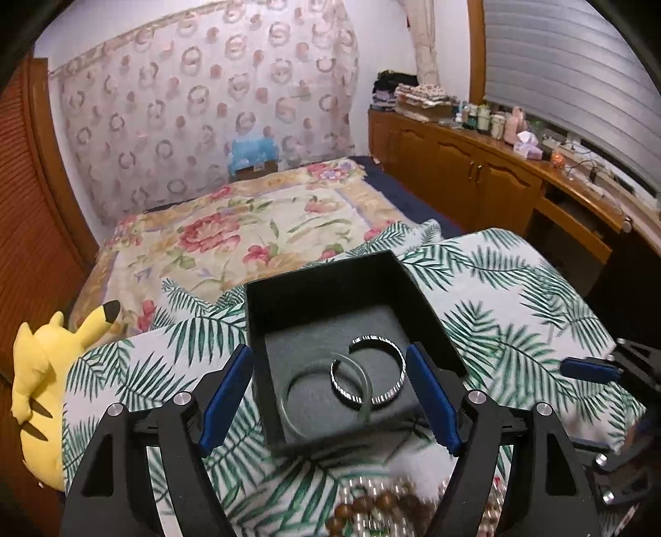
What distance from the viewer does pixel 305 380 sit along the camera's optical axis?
19.5cm

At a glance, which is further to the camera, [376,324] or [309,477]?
[376,324]

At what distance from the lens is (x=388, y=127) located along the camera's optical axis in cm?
164.6

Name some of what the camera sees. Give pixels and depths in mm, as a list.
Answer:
- black jewelry box (297, 284): 209 mm

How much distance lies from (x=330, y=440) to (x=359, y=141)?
2250mm

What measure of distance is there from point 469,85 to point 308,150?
1361 millimetres

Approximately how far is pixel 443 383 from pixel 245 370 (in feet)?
0.272

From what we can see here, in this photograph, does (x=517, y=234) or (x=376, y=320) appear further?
(x=517, y=234)

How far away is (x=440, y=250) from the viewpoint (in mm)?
301

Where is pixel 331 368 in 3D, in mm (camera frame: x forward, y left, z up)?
(199, -1, -71)

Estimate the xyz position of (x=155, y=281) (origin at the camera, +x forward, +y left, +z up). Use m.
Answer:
(0.708, 0.586, -0.001)

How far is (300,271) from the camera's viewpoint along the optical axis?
20.2 centimetres

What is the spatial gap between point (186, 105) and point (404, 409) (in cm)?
200.9

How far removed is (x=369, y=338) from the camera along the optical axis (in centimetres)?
21.2

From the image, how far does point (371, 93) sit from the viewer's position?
1682mm

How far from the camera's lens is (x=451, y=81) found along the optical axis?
1290 mm

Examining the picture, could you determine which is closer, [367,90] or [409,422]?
[409,422]

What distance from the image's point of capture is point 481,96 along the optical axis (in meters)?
1.180
